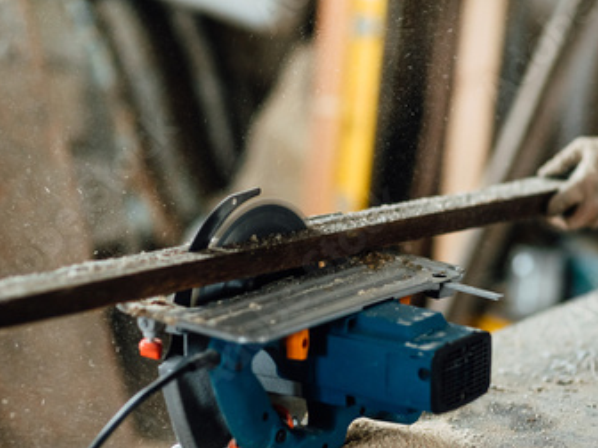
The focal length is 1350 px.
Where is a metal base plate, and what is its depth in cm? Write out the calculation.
Location: (305, 299)
Opposite edges: (123, 310), (458, 267)
Size in pixels = sqrt((458 - 123)^2 + (310 - 267)^2) = 338 px
Physical size: about 28.7 cm
Depth = focal length * physical size / size in pixels = 1350 * 28.7 / 338 = 114.6 cm
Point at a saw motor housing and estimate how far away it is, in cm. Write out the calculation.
Location: (310, 352)
Opposite edges: (161, 367), (488, 335)
Size in pixels = sqrt((488 - 161)^2 + (367 - 335)^2) = 329 px
Physical size: about 27.8 cm
Depth = focal length * physical size / size in pixels = 1350 * 27.8 / 329 = 114.1 cm
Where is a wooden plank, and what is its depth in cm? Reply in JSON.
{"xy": [239, 258], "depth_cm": 116.0}
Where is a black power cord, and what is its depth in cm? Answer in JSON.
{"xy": [127, 409], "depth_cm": 110.5}
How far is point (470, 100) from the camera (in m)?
2.33
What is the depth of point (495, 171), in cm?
227.2
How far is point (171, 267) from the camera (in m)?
1.11
